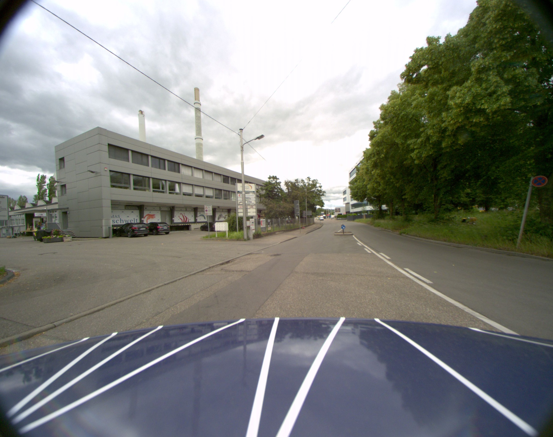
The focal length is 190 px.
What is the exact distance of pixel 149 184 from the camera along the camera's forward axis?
2699cm

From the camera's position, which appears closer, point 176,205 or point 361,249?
point 361,249

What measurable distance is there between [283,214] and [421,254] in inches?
781

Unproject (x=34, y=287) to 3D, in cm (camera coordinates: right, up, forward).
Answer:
(-734, -201, 585)

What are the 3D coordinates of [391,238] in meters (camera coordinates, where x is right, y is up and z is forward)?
(10.04, -1.54, 17.07)

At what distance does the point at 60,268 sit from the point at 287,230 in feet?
71.6

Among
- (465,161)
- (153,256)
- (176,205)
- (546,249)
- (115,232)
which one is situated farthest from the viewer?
(176,205)

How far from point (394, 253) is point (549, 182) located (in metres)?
6.50

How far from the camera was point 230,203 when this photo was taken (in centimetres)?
4188

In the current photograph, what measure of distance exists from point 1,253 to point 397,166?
30.1 metres

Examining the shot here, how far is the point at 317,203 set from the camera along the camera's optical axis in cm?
5550

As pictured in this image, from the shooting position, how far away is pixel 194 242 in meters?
16.5

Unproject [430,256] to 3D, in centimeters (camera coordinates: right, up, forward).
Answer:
(675, -159, 857)

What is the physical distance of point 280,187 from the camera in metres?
31.7

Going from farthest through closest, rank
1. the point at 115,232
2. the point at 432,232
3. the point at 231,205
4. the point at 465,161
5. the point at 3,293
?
the point at 231,205 > the point at 115,232 > the point at 465,161 > the point at 432,232 > the point at 3,293

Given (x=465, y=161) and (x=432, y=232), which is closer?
(x=432, y=232)

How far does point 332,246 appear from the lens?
1329 cm

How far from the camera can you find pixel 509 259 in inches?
307

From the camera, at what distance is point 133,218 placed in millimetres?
27392

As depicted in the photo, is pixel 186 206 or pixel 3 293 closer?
pixel 3 293

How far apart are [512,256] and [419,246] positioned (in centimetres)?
405

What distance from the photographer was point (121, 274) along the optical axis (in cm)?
708

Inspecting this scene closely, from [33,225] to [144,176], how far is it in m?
32.5
